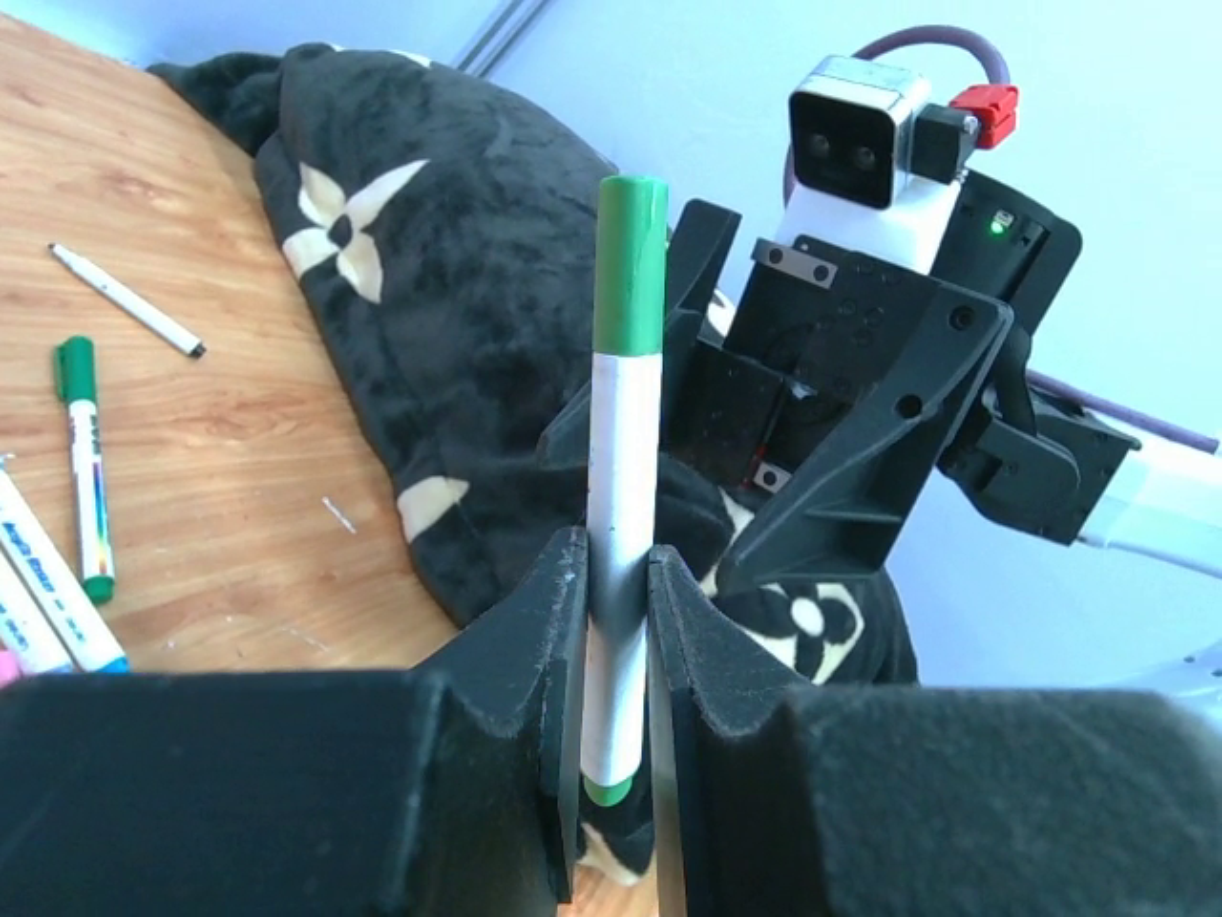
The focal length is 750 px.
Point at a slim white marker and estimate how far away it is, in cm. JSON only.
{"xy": [631, 256], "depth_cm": 12.7}
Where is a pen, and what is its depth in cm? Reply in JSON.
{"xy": [73, 354], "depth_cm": 33.6}
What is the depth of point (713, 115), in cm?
75.9
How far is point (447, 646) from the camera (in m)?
0.09
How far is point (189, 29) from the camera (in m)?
0.60
